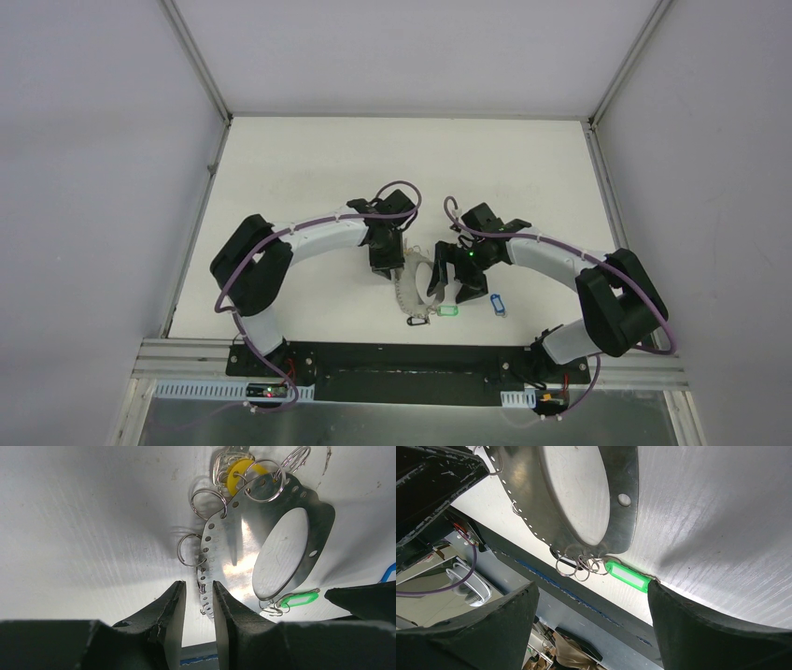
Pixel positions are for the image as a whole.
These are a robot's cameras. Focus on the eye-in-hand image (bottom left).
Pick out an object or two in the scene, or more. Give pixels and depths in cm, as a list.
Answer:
- yellow tag (237, 471): 11.3 cm

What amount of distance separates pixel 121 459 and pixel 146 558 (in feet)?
0.22

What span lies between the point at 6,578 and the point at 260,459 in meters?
0.18

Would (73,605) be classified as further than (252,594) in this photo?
No

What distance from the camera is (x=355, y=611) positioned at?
0.20m

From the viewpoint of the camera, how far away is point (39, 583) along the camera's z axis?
142mm

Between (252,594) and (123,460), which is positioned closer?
(123,460)

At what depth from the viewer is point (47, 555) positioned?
0.13 meters

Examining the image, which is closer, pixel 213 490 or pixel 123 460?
pixel 123 460

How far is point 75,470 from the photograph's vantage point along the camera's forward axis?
98mm

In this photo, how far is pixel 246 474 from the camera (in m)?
0.12

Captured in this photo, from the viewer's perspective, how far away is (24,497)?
0.10 m

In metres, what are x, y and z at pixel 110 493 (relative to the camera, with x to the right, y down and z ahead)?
(-0.049, -0.036, 0.109)

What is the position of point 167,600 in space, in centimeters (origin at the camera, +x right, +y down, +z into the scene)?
(-1.7, 2.0, 10.2)

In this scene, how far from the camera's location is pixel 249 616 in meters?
0.08

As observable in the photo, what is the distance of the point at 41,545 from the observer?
0.12 meters

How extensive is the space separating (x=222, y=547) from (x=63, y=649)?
12.8 centimetres

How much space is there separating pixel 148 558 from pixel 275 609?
0.17 meters
